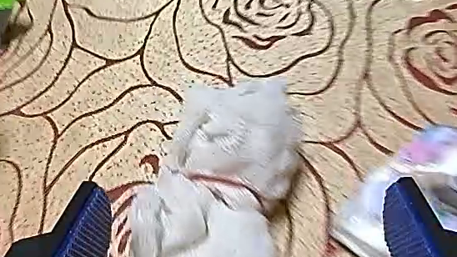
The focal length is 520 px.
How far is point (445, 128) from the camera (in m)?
0.169
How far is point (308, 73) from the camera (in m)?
0.236
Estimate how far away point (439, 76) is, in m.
0.231
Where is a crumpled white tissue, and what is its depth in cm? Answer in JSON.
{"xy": [223, 225], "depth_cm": 14.7}
